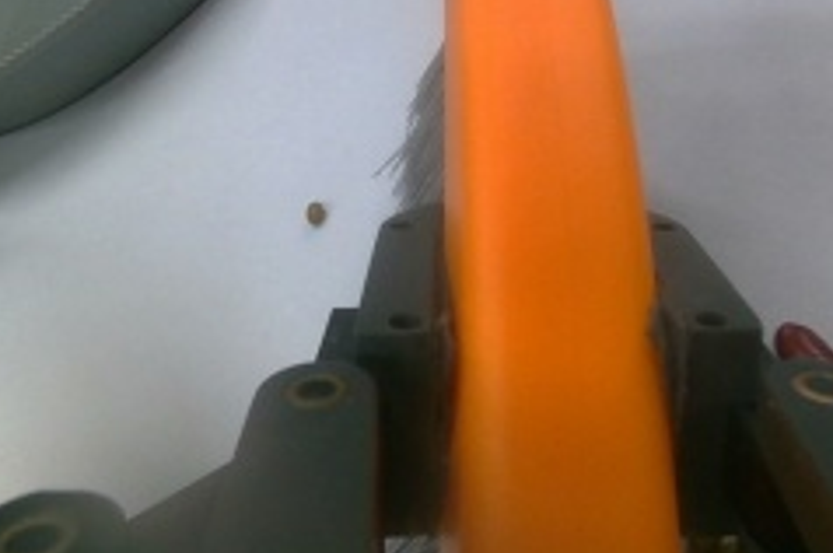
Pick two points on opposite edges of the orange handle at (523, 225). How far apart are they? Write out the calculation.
Actual span: about 2.3 cm
Opposite edges: (447, 228), (650, 221)
Span in the image = sqrt((650 - 447)^2 + (228 - 221)^2) = 203 px
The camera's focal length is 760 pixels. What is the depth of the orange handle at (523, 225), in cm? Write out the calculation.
Distance = focal length * actual span / span in the image = 760 * 2.3 / 203 = 8.6 cm
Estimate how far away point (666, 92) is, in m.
0.157
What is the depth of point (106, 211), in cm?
21.2
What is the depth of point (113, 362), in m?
0.181
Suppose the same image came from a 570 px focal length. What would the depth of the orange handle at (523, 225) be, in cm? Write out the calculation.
Distance = focal length * actual span / span in the image = 570 * 2.3 / 203 = 6.5 cm
